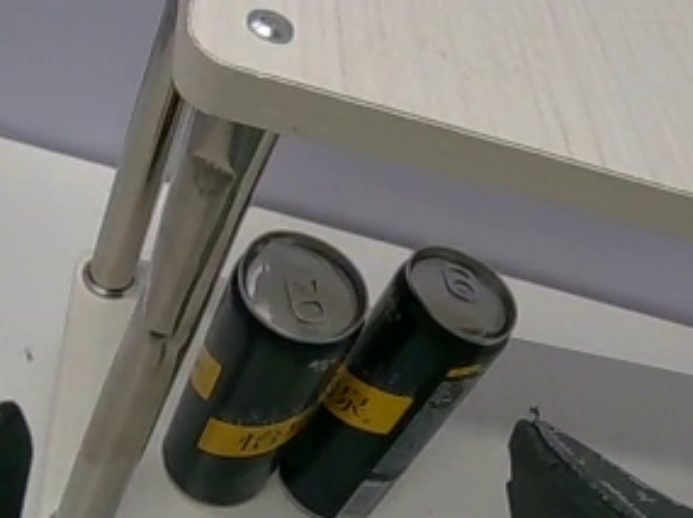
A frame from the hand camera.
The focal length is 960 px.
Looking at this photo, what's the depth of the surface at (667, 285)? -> 0.798m
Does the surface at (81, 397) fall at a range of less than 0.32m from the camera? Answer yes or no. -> No
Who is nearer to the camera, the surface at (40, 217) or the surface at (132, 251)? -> The surface at (132, 251)
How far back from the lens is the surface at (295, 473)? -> 0.462m
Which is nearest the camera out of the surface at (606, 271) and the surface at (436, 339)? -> The surface at (436, 339)
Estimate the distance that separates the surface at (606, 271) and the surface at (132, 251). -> 0.428m
